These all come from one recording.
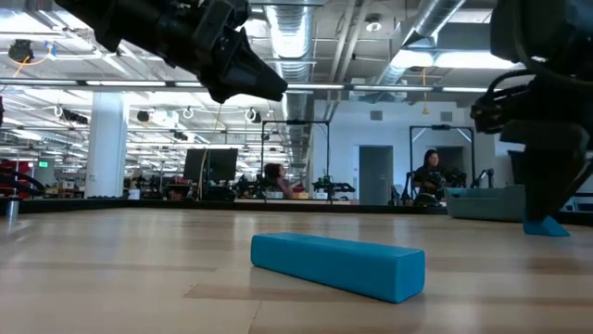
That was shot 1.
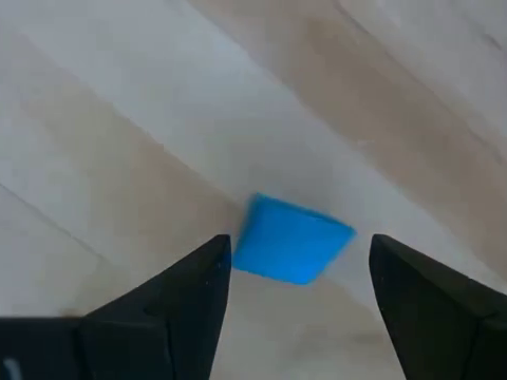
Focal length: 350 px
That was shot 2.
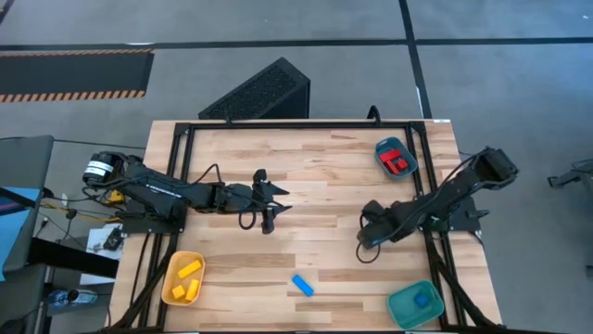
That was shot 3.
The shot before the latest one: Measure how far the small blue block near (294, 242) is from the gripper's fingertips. 2.0 cm.
